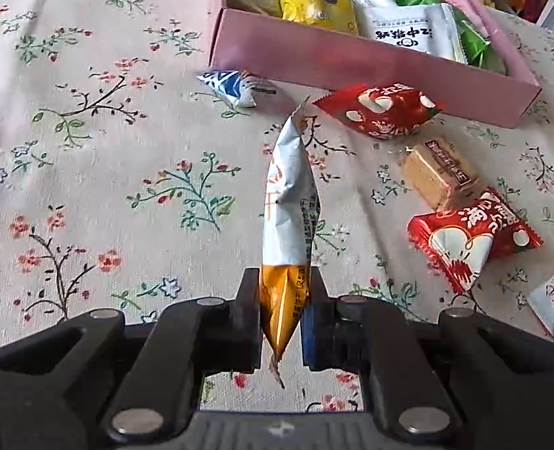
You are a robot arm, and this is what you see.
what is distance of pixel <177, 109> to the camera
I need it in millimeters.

Approximately 261 millimeters.

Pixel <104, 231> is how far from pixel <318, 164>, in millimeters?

Estimated: 121 millimeters.

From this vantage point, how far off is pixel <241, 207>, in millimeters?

About 235 millimeters from the camera.

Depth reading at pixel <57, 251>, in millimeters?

I'd estimate 194 millimeters.

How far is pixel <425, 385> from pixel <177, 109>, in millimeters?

About 224 millimeters.

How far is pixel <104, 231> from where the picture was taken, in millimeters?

Pixel <104, 231> sits about 207 millimeters away.

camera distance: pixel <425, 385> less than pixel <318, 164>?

Yes.

